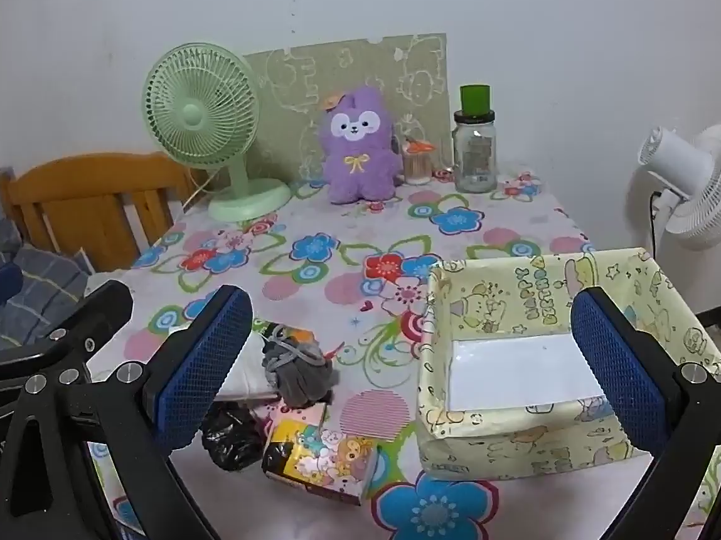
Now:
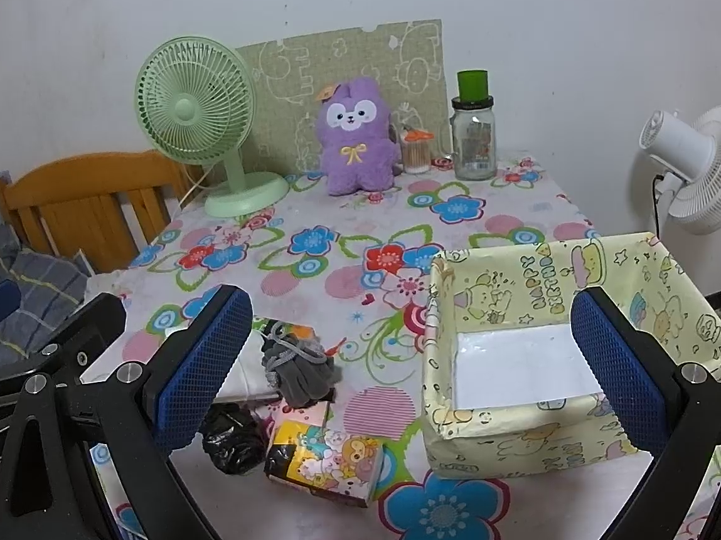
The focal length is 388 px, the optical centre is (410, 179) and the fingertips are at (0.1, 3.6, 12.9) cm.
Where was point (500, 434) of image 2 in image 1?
[490, 435]
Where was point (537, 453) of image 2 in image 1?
[526, 456]
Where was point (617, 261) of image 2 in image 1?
[609, 275]
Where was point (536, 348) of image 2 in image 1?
[528, 356]
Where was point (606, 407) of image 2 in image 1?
[596, 411]
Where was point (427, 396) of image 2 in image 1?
[421, 398]
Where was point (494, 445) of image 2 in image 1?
[485, 446]
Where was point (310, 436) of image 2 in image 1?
[307, 435]
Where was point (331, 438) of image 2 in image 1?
[327, 437]
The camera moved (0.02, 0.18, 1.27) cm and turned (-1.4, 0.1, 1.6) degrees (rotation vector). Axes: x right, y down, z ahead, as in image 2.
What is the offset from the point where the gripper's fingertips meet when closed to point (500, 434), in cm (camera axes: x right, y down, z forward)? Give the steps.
Match in image 1: (490, 435)
Lens distortion: significant, but it mostly cancels in the depth
Corrected for the turn = (490, 435) rotated by (1.4, -0.1, -1.6) degrees = (495, 419)
Parallax in y = 419 - 434 = -15 px
Pixels from centre = 419 - 179 = 240 px
Depth = (focal length * move down - pixels from centre * move ahead) / parallax = (388 * 0.18 - 240 * 1.27) / (-15) = (69.84 - 304.8) / (-15) = -234.96 / (-15) = 15.7 cm
Right of the camera: about 4.4 cm
Down from the camera: about 12.5 cm
Offset = (right, down, depth) - fingertips = (4.4, 12.5, 15.7) - (0.1, 3.6, 12.9) = (4.3, 8.9, 2.8) cm
Between the fingers? no
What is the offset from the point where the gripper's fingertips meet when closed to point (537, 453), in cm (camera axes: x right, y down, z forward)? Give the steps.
Match in image 1: (526, 456)
Lens distortion: significant, but it mostly cancels in the depth
Corrected for the turn = (526, 456) rotated by (1.4, -0.1, -1.6) degrees = (531, 439)
Parallax in y = 439 - 453 = -14 px
Pixels from centre = 439 - 179 = 260 px
Depth = (focal length * move down - pixels from centre * move ahead) / parallax = (388 * 0.18 - 260 * 1.27) / (-14) = (69.84 - 330.2) / (-14) = -260.36 / (-14) = 18.6 cm
Right of the camera: about 7.9 cm
Down from the camera: about 17.0 cm
Offset = (right, down, depth) - fingertips = (7.9, 17.0, 18.6) - (0.1, 3.6, 12.9) = (7.8, 13.4, 5.7) cm
Between the fingers? no
